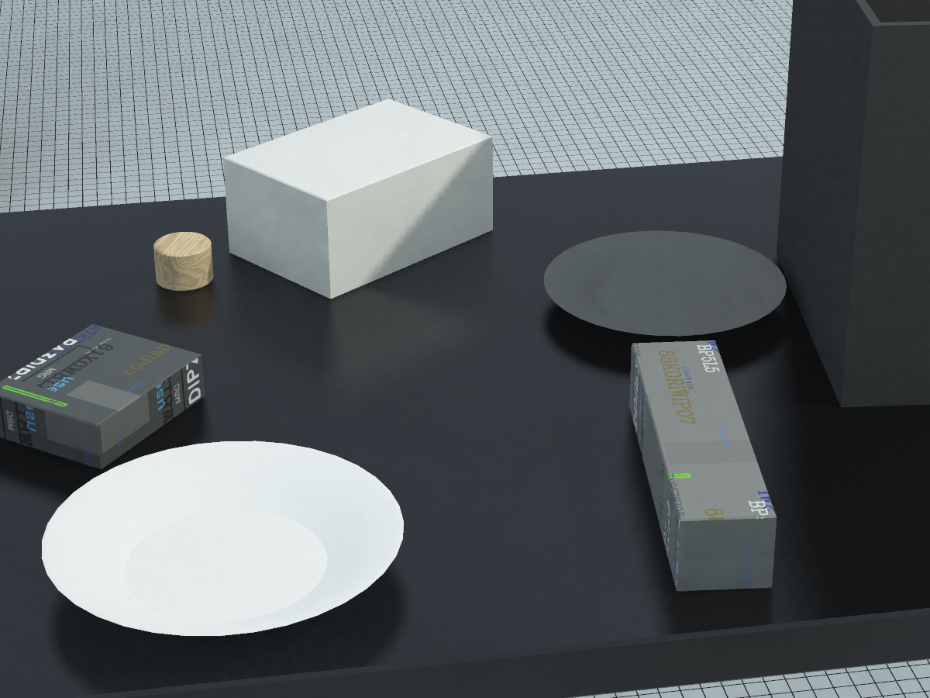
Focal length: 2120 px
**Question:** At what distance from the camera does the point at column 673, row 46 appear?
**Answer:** 383 cm

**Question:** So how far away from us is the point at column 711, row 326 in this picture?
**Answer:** 123 cm

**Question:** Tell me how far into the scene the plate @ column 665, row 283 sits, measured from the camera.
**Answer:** 130 cm

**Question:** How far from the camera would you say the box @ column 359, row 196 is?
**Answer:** 128 cm

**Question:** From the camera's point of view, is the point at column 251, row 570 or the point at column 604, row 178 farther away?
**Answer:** The point at column 604, row 178

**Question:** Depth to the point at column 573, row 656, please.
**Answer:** 97 cm

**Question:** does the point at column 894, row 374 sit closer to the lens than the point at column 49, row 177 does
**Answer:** Yes

